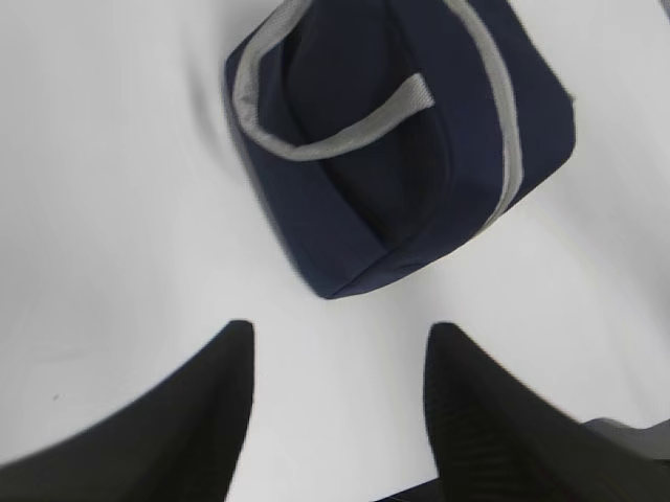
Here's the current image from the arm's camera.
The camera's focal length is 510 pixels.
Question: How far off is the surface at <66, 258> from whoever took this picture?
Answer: That's 15.1 in.

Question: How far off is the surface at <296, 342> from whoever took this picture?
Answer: That's 16.6 in.

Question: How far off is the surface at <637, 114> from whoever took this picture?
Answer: That's 25.7 in.

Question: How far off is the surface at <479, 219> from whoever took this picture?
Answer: That's 12.5 in.

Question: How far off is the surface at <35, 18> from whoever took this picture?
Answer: That's 17.2 in.

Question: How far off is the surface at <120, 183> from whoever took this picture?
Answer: That's 16.4 in.

